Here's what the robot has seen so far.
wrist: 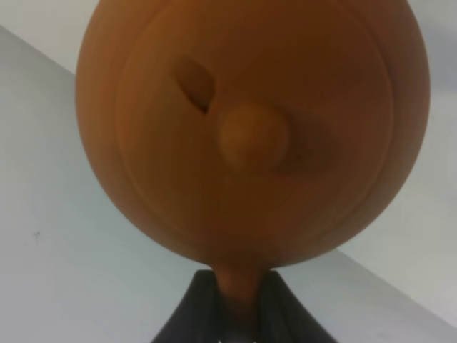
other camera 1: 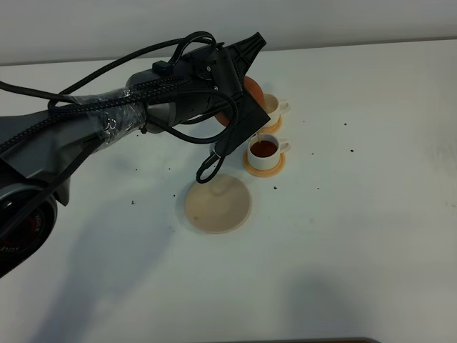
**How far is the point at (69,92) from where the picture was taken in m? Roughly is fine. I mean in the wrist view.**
roughly 0.31 meters

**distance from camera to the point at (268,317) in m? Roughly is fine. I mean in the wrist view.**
roughly 0.09 meters

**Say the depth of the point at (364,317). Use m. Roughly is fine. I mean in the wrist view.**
roughly 0.40 meters

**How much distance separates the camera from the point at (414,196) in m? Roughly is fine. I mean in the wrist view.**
roughly 0.28 meters

